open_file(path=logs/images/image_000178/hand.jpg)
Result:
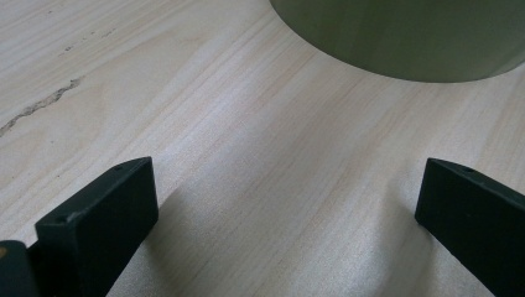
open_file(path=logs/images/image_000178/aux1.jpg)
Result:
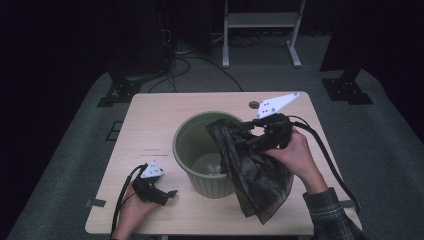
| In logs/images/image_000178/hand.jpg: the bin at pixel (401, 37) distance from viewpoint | 11 cm. |
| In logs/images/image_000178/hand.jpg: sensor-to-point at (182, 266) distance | 9 cm. |
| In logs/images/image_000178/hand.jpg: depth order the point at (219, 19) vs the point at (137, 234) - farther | The point at (219, 19). |
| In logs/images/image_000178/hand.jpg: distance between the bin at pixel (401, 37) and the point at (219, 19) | 9 cm. |
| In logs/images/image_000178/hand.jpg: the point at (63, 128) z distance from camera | 11 cm. |
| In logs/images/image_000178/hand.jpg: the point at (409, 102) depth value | 12 cm. |
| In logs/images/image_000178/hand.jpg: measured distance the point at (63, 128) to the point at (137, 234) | 7 cm. |
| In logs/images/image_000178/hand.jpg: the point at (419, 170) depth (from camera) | 11 cm. |
